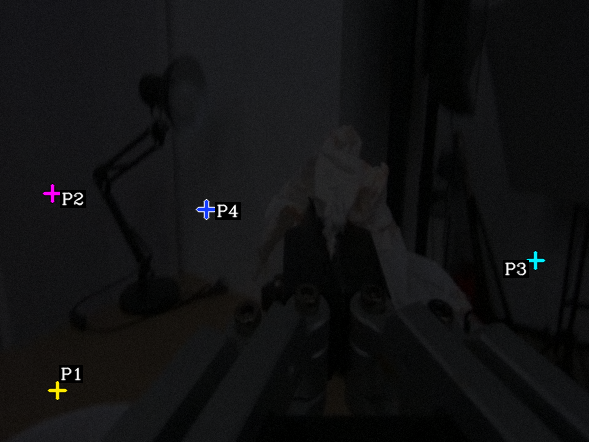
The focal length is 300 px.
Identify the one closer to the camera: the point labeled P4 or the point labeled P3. the point labeled P4
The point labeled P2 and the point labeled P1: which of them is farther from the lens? the point labeled P2
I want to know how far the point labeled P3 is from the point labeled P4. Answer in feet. 8.3 ft
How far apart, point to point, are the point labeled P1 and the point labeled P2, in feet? 2.0 ft
